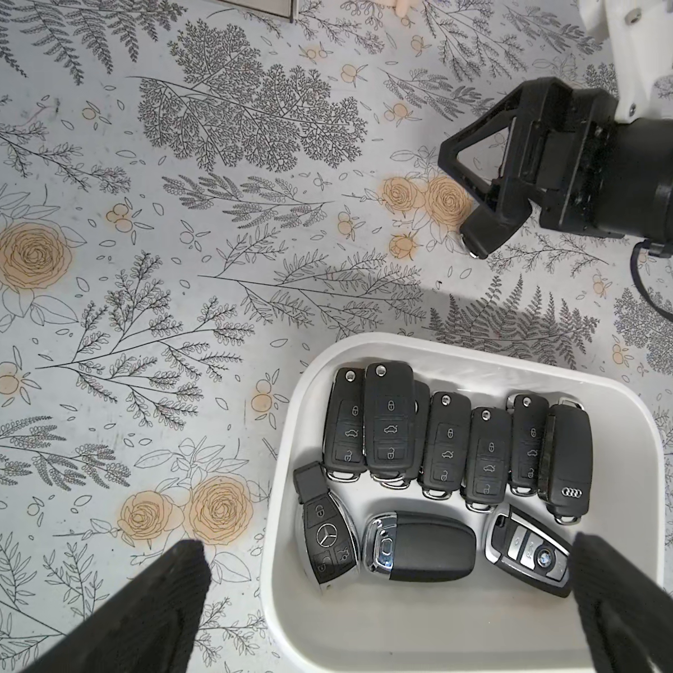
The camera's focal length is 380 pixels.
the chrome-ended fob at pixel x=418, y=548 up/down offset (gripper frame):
Down by 0.141 m
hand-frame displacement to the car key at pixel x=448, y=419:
Right by 0.047 m, down by 0.079 m, forward by 0.151 m
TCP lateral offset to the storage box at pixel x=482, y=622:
Right by 0.065 m
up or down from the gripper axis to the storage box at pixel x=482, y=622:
Down
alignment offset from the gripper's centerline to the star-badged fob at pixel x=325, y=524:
Left by 0.035 m, down by 0.117 m
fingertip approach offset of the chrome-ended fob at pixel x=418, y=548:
0.103 m
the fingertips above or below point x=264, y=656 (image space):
Above
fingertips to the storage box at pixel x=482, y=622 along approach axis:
0.079 m
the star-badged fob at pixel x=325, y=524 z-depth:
0.238 m
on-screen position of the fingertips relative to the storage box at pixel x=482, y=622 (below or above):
Above
